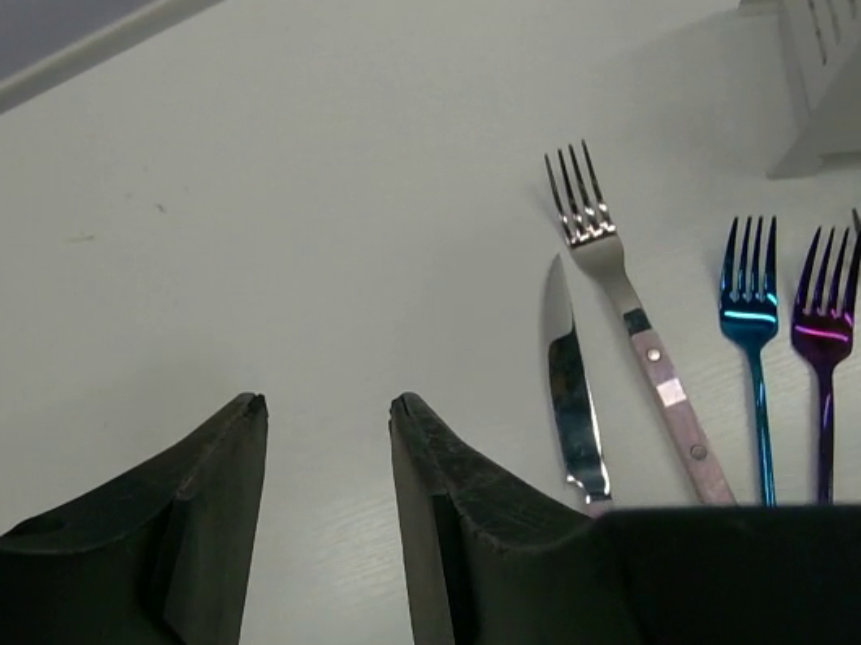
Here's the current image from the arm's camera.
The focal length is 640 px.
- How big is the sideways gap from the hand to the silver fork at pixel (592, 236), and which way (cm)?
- right 13.0 cm
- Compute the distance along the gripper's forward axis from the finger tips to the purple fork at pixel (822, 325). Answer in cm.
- 9.6 cm
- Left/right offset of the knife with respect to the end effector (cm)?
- right 11.0 cm
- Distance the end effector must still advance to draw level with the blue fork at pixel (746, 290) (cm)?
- 11.7 cm
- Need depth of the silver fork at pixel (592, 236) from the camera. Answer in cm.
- 32.1 cm
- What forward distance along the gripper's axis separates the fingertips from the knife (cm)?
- 8.4 cm
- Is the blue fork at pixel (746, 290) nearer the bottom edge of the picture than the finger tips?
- no
